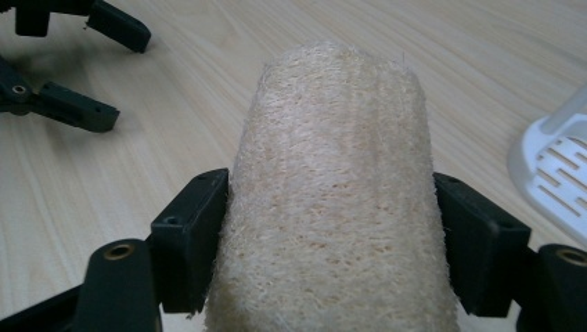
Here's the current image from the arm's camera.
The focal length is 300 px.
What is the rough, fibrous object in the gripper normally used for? It is normally used for scrubbing, such as washing skin or dishes.
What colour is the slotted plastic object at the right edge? The slotted plastic object is white.
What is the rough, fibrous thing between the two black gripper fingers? It looks like a loofah sponge.
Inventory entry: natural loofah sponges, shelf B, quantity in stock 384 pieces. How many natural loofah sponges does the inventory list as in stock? The inventory lists 384 pieces in stock.
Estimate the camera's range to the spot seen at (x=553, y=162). Roughly 17.1 centimeters.
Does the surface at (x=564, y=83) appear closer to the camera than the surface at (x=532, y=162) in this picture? No.
